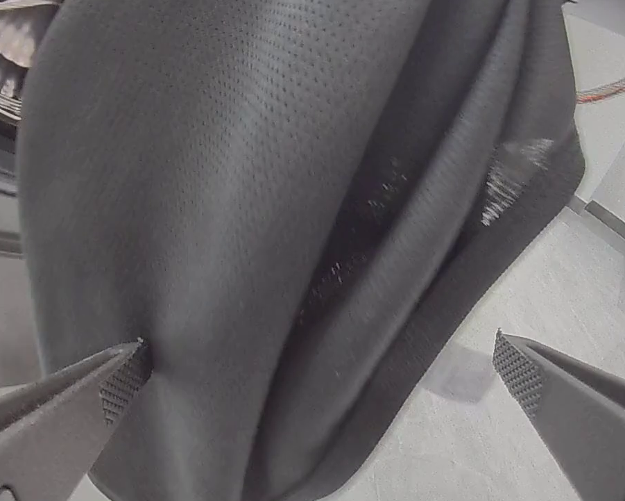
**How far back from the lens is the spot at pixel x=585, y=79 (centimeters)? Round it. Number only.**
169

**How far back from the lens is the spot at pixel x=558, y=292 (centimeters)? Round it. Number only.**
110

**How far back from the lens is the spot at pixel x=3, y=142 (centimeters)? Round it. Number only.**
22

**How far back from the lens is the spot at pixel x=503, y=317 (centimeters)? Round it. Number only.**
88

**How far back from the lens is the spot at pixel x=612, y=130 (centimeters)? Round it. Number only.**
170

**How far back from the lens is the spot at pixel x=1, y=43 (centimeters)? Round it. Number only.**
32

